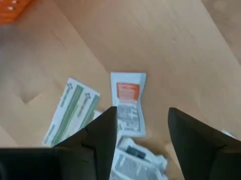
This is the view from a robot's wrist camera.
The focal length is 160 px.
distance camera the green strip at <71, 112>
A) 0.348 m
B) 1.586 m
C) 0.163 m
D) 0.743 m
C
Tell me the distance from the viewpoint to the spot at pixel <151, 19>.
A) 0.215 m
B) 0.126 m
B
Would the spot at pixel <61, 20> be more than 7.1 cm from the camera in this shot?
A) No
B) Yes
B
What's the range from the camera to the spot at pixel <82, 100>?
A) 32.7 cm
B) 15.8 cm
B
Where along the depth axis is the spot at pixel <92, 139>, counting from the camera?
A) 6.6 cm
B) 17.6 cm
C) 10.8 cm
A
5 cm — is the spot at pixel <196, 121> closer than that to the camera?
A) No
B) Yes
A
